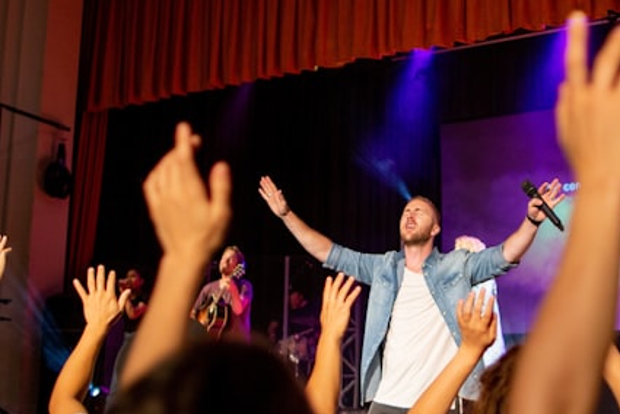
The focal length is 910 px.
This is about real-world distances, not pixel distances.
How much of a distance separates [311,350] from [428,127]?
274cm

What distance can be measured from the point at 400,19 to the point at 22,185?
450 cm

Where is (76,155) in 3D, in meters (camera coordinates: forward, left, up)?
(10.35, 2.50, 0.56)

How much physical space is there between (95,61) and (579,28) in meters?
9.60

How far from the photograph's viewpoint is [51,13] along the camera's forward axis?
33.3ft

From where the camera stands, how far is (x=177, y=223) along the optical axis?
4.82 ft

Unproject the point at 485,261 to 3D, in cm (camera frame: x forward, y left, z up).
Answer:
(461, -90, -28)

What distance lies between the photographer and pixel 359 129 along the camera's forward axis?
10.5 metres

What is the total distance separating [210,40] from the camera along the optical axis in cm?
916

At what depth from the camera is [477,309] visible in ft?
6.89

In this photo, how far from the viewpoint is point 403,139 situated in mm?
10153

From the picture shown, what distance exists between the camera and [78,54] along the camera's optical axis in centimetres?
1048

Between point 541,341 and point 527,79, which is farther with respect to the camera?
point 527,79

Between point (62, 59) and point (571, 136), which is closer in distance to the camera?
point (571, 136)

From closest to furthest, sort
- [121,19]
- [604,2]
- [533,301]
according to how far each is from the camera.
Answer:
[604,2] → [533,301] → [121,19]

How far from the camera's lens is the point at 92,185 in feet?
33.5

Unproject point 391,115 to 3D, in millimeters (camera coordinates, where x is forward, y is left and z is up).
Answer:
(10308, -935, 1031)

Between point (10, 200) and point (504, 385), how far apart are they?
868cm

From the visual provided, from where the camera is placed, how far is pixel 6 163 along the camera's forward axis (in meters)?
9.91

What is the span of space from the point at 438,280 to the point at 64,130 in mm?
6632

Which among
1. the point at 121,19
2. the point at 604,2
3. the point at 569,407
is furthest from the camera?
the point at 121,19

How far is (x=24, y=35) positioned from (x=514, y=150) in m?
5.25

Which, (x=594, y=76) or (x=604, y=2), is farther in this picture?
(x=604, y=2)
